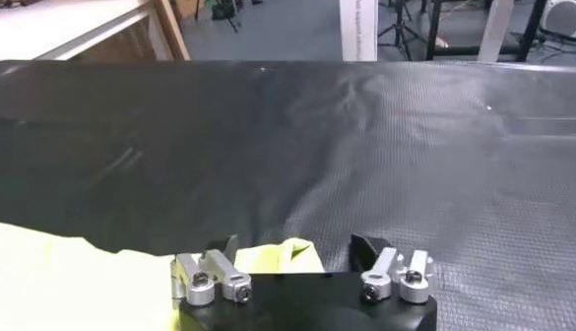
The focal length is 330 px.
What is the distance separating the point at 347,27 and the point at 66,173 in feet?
2.98

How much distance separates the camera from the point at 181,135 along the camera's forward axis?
0.37 meters

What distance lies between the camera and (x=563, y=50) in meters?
1.92

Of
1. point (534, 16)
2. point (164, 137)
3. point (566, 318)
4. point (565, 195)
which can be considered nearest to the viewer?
point (566, 318)

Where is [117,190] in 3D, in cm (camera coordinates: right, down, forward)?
(-16.7, 2.4, 31.1)

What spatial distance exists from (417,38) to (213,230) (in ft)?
7.41

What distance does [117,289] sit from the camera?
0.22 metres

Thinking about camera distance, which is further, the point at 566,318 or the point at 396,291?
the point at 566,318

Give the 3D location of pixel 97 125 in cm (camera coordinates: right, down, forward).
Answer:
(-24.7, -5.2, 41.2)

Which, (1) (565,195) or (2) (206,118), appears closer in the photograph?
(1) (565,195)

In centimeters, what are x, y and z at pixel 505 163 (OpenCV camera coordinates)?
(18.1, -0.2, 27.1)

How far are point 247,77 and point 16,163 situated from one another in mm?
303

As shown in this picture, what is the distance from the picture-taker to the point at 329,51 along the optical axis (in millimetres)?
2429

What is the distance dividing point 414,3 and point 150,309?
10.807 ft

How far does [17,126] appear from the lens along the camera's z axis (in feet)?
1.45

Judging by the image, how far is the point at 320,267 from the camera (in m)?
0.24

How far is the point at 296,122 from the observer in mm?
356

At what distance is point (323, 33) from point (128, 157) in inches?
105.02

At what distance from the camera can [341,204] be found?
26.2cm

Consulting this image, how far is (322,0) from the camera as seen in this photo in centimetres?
341.6

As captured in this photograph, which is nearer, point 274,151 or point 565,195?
point 565,195

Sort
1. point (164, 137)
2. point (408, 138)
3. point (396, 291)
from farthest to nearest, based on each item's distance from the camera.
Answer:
point (164, 137) > point (408, 138) > point (396, 291)

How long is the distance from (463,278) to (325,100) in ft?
0.78
